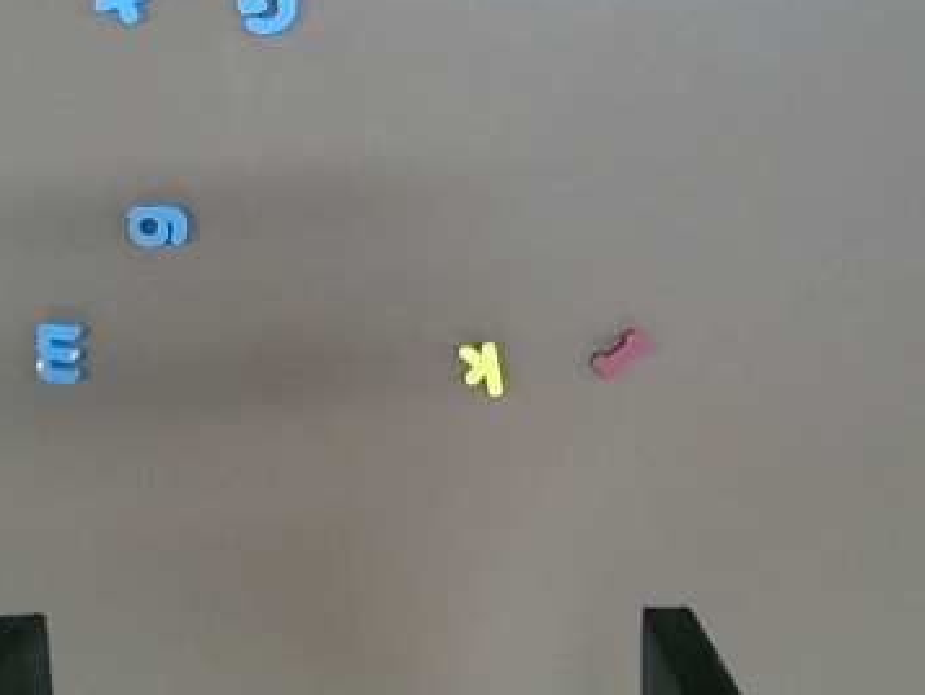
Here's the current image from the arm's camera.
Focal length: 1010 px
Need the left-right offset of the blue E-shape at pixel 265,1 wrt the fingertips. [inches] 2.6 inches left
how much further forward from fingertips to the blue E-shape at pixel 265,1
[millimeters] approximately 414 millimeters
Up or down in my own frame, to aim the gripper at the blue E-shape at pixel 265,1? up
